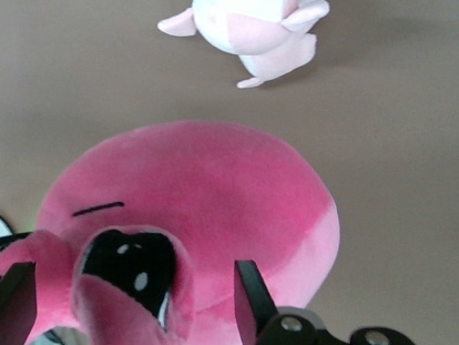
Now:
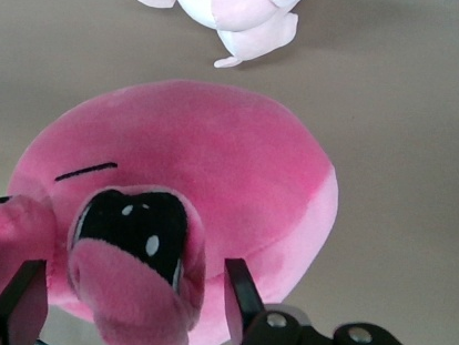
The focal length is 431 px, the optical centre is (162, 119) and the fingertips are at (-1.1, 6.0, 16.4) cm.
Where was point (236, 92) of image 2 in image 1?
[240, 132]
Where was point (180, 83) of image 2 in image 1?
[187, 125]
